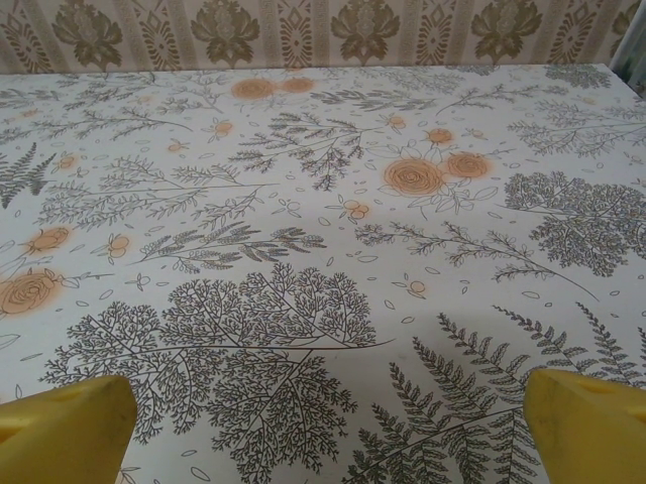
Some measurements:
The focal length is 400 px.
> Which has the larger distance to the camera, the spot at pixel column 595, row 417 or the spot at pixel column 424, row 419? Reply in plain English.
My answer is the spot at pixel column 424, row 419.
> depth of the spot at pixel column 577, row 266
Reply in plain English.
Roughly 21.8 centimetres from the viewpoint.
> Tell me how far into the scene the spot at pixel column 90, row 94 sits, measured from the camera. Reply in plain English.
36.0 centimetres or so.
> Camera-to-spot at pixel column 256, row 444 range? Reply in plain English.
It's 16.0 centimetres away.
> So how far away from us is the spot at pixel column 237, row 350 in this picture? Reply in plain English.
18.8 centimetres.
> how far apart the spot at pixel column 90, row 94 and the spot at pixel column 577, row 266
Reply in plain English.
My estimate is 41.4 centimetres.
> Camera-to-spot at pixel column 281, row 454 range? Reply in plain English.
Close to 15.7 centimetres.
